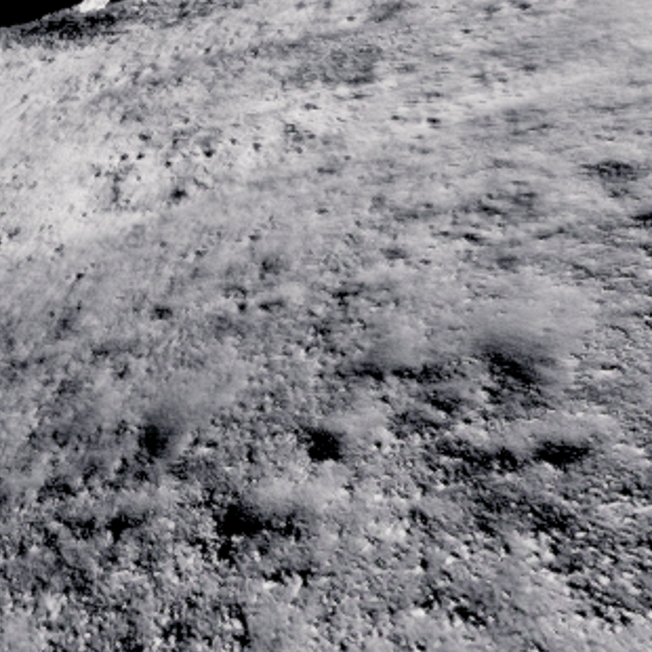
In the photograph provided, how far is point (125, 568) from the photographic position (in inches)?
241

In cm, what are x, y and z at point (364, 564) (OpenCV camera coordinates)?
(31, 174, 493)

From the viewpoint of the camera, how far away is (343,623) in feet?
15.0

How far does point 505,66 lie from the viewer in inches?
590

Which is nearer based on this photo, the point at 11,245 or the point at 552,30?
the point at 552,30

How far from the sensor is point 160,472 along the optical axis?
7.24 m

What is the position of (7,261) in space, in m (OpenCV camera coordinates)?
(-7.71, -1.61, 18.13)

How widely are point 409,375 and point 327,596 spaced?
8.54 feet

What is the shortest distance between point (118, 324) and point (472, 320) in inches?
262

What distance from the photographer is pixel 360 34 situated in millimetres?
22873

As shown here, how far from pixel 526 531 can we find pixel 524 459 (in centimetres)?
72

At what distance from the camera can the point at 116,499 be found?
713cm

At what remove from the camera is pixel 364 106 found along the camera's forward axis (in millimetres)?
16896

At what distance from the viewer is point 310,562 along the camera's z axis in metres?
5.20

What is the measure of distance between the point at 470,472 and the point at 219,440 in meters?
3.02

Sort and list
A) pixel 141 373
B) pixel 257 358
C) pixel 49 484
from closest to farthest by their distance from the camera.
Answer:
pixel 49 484, pixel 257 358, pixel 141 373

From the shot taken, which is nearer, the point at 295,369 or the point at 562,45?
the point at 295,369

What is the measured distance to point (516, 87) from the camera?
1375 cm

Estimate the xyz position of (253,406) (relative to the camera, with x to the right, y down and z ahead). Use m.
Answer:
(-0.74, 0.89, 7.63)

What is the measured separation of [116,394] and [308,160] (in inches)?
316

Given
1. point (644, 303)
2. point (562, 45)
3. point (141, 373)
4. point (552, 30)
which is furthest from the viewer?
point (552, 30)

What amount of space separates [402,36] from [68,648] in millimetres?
19328
